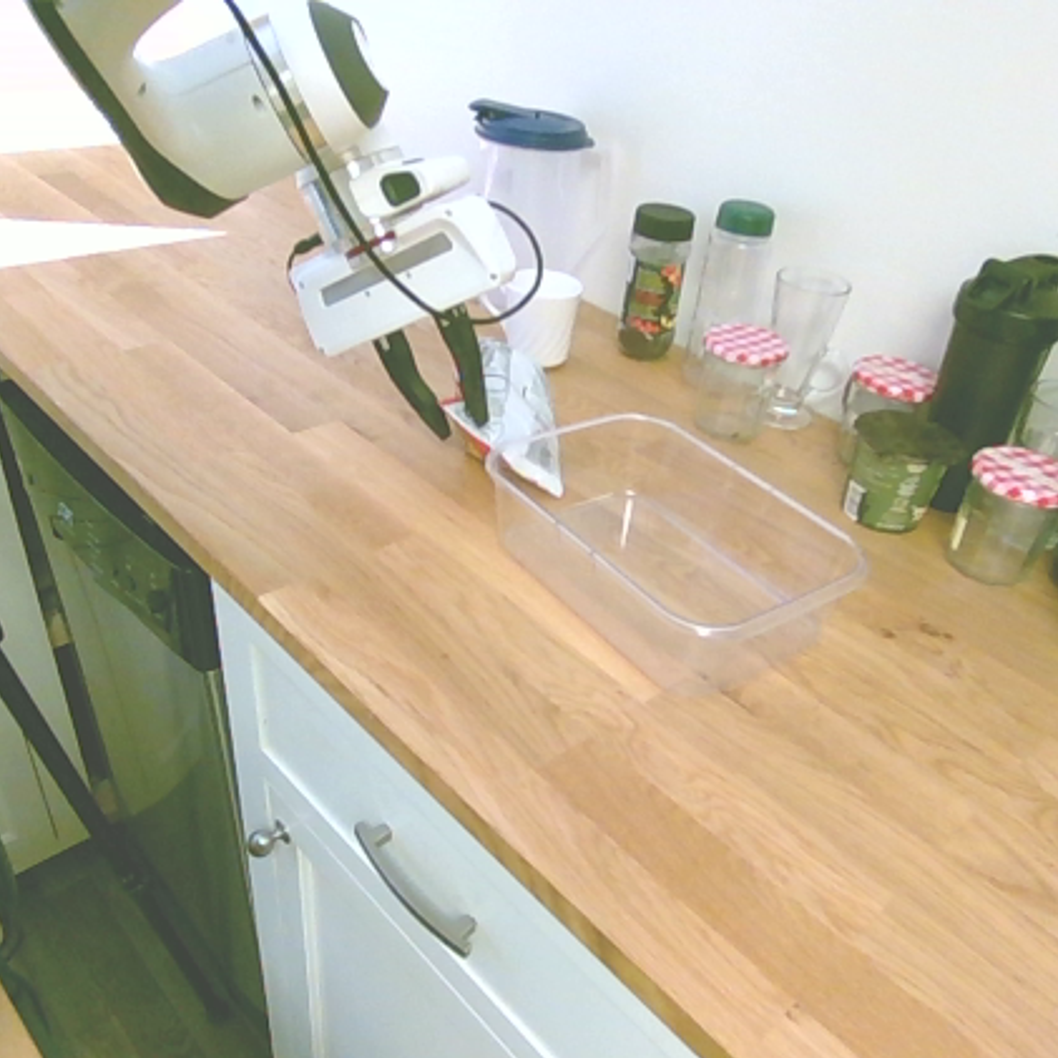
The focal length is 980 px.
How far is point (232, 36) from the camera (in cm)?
64.2
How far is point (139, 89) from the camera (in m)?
0.58
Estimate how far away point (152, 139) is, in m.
0.62
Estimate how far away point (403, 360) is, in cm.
83.3
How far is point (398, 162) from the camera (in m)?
0.76
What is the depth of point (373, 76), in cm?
66.2
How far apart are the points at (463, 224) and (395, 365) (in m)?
0.14
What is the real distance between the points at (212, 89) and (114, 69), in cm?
9.8
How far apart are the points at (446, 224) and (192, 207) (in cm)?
18.1
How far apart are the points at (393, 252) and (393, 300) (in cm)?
3.7
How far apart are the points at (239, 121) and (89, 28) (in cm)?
14.2
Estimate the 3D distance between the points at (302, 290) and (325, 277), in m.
0.03
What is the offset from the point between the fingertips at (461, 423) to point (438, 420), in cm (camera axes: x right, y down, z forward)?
-2.1, -0.4, 1.2
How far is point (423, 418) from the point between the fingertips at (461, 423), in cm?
3.3
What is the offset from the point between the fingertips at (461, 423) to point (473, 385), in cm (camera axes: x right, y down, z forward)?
1.3, -2.5, -3.6
